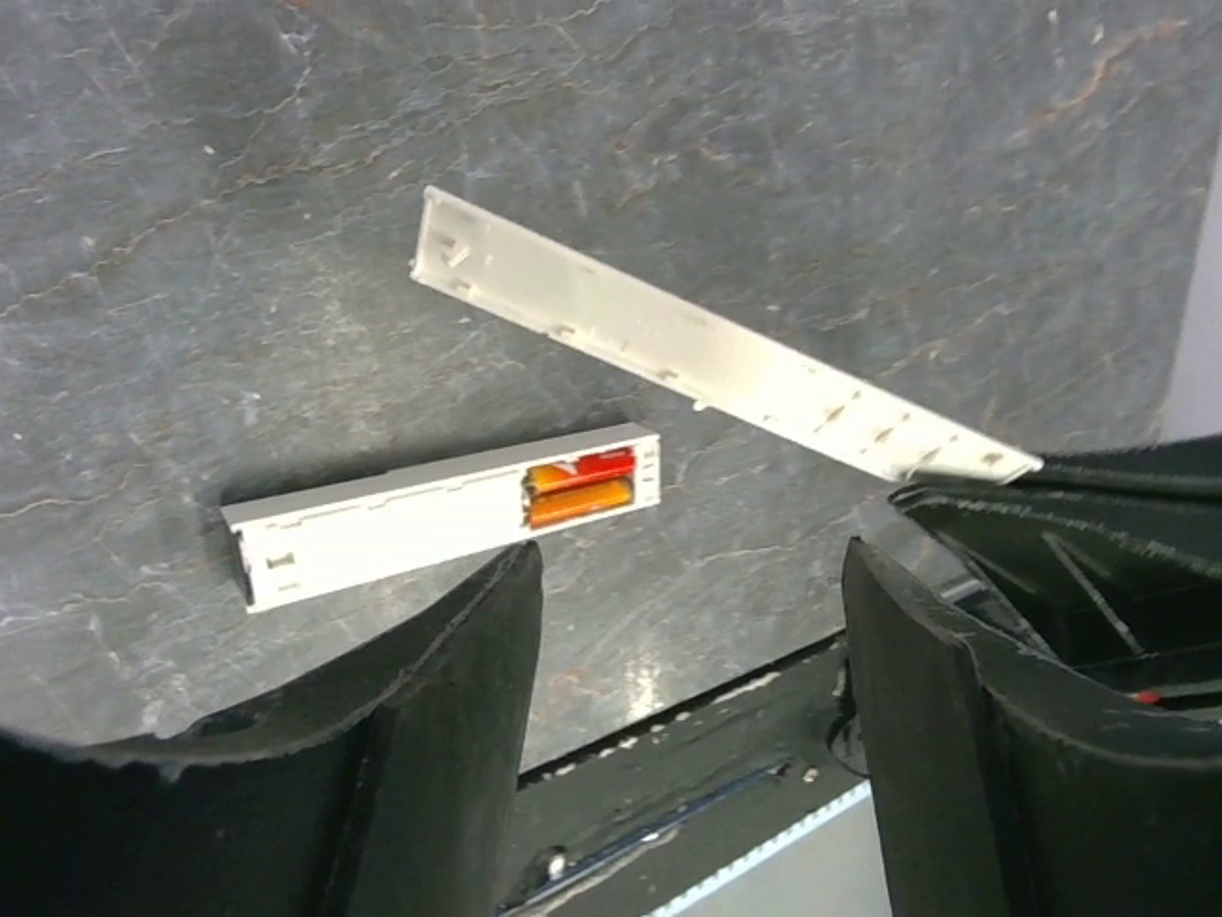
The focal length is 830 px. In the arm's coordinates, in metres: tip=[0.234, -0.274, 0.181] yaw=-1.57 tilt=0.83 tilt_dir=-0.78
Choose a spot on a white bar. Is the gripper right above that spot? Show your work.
White bar: pixel (485, 262)
Where the gripper would land: (387, 392)
Gap right in the image ≈ -0.010 m, ignoring height (the point only appears right of the landing spot because of the viewpoint)
Gap up in the image ≈ 0.050 m
Image right, in the arm's axes = (cos(yaw), sin(yaw)) = (cos(-1.57), sin(-1.57)) = (0.001, -1.000)
Image up, in the arm's axes = (-sin(yaw), cos(yaw)) = (1.000, 0.001)
Move = gap right × image right + gap up × image up = -0.010 × (0.001, -1.000) + 0.050 × (1.000, 0.001) = (0.050, 0.010) m
Target = tip + move = (0.234, -0.274) + (0.050, 0.010) = (0.284, -0.264) m
Length of the move = √(0.050² + 0.010²) = 0.051 m
Lined up (within 0.02 m)? 0.051 ≥ 0.02, so no
